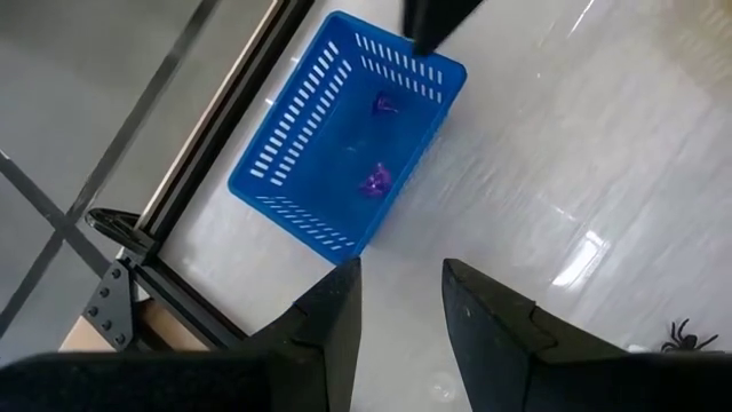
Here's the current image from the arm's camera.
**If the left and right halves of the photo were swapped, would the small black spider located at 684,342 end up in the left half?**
yes

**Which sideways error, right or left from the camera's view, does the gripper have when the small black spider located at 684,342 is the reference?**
left

